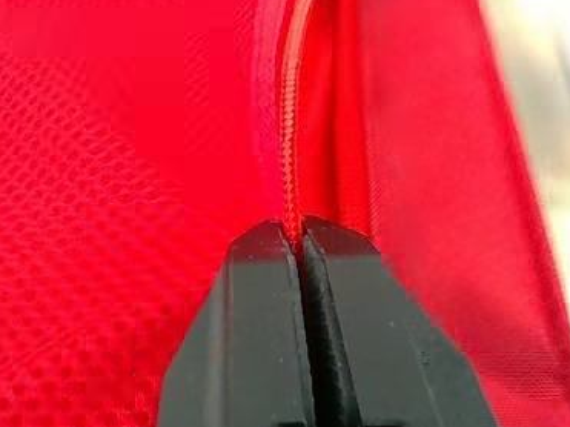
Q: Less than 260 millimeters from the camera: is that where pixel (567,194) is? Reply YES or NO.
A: YES
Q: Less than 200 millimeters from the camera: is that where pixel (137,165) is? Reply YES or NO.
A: YES
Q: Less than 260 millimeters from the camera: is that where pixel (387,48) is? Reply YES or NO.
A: YES
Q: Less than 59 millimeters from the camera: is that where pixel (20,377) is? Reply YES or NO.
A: NO
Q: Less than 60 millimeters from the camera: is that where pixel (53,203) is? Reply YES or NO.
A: NO
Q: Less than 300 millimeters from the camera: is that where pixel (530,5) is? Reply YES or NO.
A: YES
